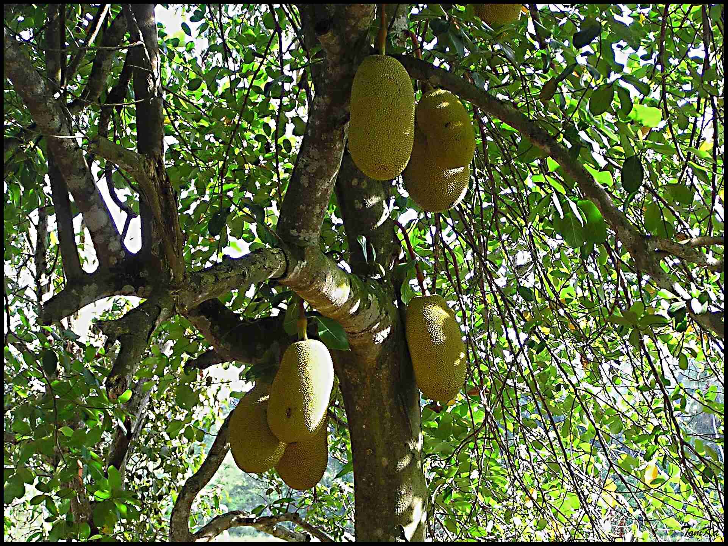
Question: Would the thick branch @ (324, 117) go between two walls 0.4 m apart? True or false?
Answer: True

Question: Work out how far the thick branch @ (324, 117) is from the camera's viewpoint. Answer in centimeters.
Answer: 347.6 cm

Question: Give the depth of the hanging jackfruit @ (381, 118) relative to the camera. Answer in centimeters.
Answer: 320.3 cm

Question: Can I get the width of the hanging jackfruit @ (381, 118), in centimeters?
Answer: 20.4 cm

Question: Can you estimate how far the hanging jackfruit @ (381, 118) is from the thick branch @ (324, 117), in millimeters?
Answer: 340 mm

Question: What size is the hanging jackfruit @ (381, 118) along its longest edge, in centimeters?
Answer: 40.3 cm

